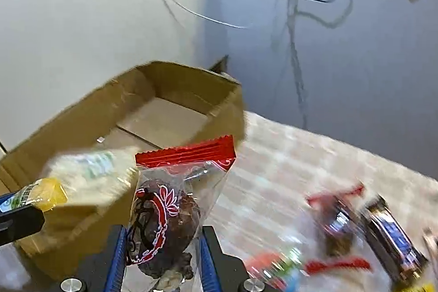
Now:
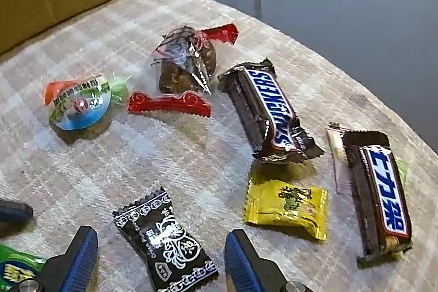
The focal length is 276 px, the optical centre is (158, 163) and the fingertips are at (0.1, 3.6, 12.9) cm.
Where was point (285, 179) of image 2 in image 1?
[410, 286]
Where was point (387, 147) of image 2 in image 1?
out of view
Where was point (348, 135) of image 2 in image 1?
out of view
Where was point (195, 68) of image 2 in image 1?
[353, 235]
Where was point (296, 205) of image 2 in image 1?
out of view
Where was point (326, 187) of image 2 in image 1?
[432, 281]
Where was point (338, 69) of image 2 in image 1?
[415, 173]
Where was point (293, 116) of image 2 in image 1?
[410, 244]
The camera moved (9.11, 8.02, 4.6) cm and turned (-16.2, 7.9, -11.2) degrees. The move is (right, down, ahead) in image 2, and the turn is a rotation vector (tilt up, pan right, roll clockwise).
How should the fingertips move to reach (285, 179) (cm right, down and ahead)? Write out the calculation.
In image 1: (410, 286)
Lens distortion: too large to triangulate
Estimated depth ≈ 13.9 cm
Right of the camera ≈ 6.9 cm
Down from the camera ≈ 0.9 cm
Offset = (right, down, depth) - fingertips = (6.9, 0.9, 13.9) - (0.1, 3.6, 12.9) = (6.8, -2.7, 1.0) cm
Between the fingers? no
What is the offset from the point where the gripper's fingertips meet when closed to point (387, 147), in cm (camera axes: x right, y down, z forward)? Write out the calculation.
In image 1: out of view, so can't triangulate
Estimated depth ≈ 12.2 cm
Right of the camera ≈ 13.7 cm
Down from the camera ≈ -0.9 cm
Offset = (right, down, depth) - fingertips = (13.7, -0.9, 12.2) - (0.1, 3.6, 12.9) = (13.6, -4.5, -0.7) cm
Between the fingers? no
